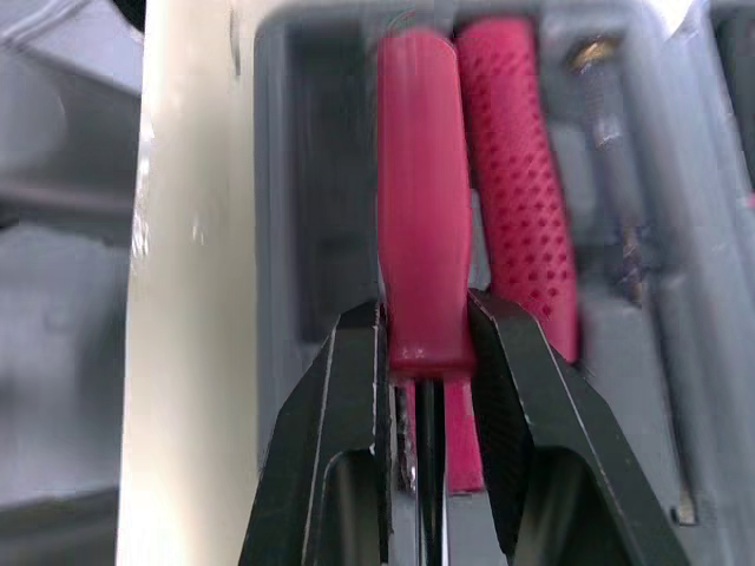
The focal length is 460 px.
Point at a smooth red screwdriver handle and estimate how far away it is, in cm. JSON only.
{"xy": [422, 235], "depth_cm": 9.1}
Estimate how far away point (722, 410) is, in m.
0.11
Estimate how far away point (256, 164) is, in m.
0.13
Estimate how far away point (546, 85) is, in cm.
13.2
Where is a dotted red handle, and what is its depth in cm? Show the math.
Location: (518, 214)
Opposite edges: (479, 197), (559, 184)
Size in the image = sqrt((559 - 479)^2 + (197 - 184)^2) = 81 px
Real size: about 2.2 cm
Depth = focal length * real size / size in the image = 460 * 2.2 / 81 = 12.5 cm
